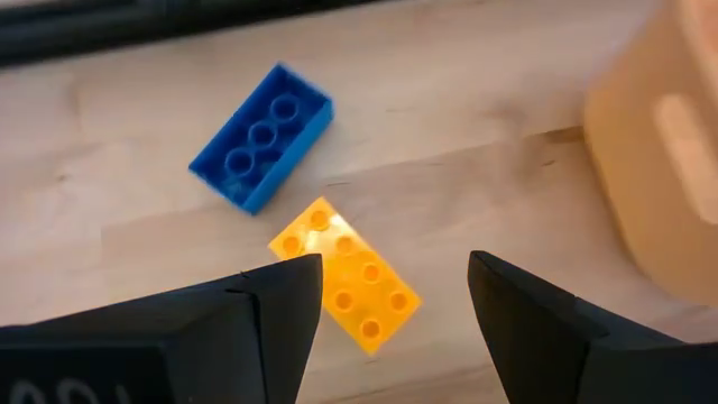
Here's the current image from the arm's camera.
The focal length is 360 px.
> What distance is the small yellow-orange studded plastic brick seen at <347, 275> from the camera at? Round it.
The small yellow-orange studded plastic brick seen at <347, 275> sits about 0.15 m away.
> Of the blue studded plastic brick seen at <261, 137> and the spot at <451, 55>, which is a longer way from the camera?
The spot at <451, 55> is deeper.
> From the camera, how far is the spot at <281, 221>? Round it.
It's about 0.18 m away.
